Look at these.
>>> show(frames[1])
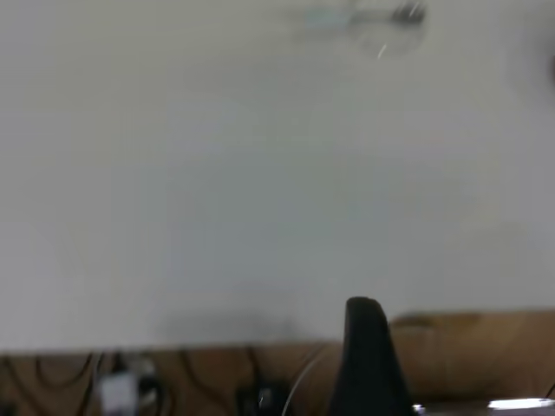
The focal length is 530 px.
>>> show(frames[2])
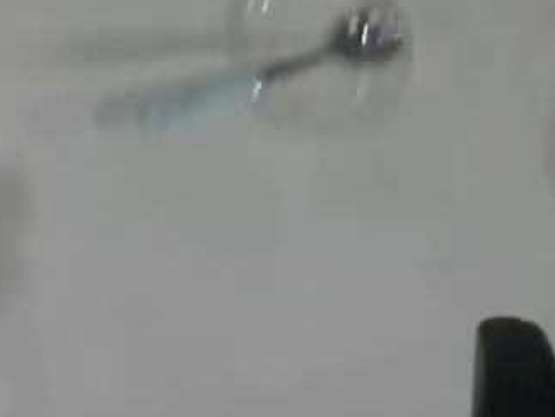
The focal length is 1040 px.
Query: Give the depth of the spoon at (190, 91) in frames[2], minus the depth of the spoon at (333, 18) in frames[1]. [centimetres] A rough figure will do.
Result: -11 centimetres
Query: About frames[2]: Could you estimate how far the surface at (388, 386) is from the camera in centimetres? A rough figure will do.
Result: About 51 centimetres
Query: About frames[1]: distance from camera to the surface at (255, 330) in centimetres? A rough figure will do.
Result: About 51 centimetres
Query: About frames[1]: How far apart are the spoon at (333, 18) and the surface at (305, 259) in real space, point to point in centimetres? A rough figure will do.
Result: About 26 centimetres
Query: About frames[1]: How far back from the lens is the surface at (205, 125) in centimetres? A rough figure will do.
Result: About 55 centimetres
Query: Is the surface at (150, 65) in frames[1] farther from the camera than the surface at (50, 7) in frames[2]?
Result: Yes
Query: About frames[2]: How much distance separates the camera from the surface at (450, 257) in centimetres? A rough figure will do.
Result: About 52 centimetres
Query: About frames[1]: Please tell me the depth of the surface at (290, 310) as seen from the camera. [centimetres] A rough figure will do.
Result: About 52 centimetres
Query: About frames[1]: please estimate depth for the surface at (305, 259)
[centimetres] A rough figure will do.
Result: About 53 centimetres
